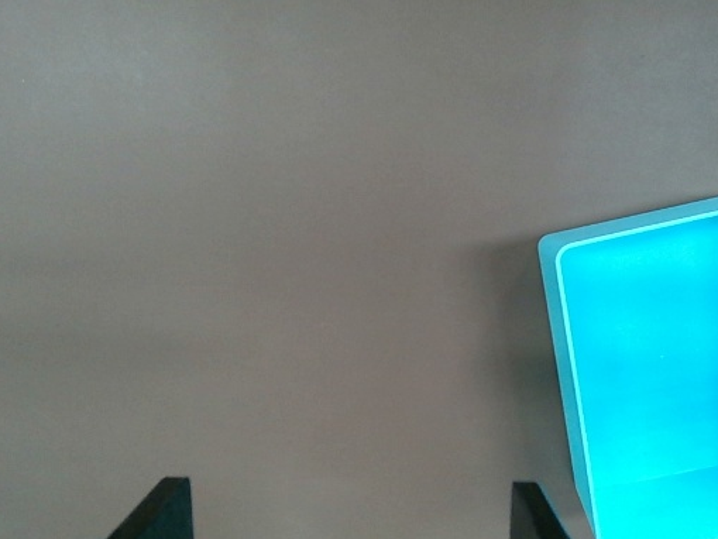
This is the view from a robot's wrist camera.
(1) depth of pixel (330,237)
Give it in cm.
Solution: 55.3 centimeters
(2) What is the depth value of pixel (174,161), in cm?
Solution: 54.9 centimeters
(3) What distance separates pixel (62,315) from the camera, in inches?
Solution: 23.3 inches
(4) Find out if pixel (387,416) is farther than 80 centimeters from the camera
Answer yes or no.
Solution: no
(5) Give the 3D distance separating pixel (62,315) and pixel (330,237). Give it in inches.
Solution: 11.8 inches
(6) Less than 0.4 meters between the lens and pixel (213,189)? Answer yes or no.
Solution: no
